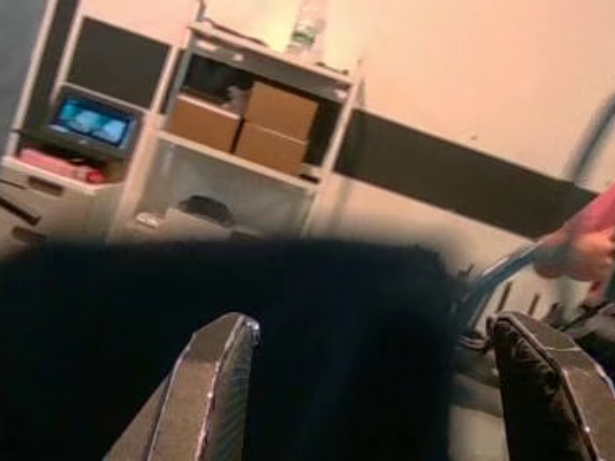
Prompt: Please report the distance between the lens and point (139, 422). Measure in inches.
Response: 3.0 inches

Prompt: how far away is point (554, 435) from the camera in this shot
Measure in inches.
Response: 3.1 inches

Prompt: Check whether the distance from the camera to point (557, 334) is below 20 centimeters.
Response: yes

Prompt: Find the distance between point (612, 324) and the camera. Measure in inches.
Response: 12.2 inches

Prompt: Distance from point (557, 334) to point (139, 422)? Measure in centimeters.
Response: 5.9 centimeters

